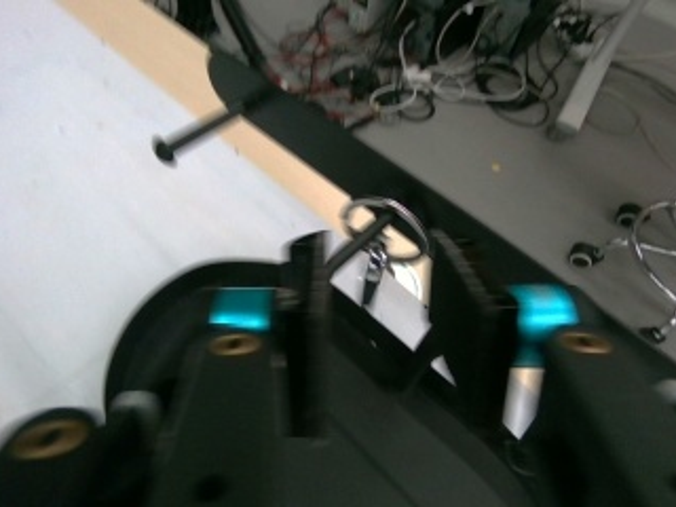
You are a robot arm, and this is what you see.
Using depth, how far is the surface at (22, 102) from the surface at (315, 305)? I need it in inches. 17.3in
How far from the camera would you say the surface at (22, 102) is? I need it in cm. 39.2cm
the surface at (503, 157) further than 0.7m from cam yes
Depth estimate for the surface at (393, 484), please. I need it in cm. 26.9cm
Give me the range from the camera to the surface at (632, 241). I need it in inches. 47.9in
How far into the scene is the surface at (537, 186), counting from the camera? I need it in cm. 135.2cm
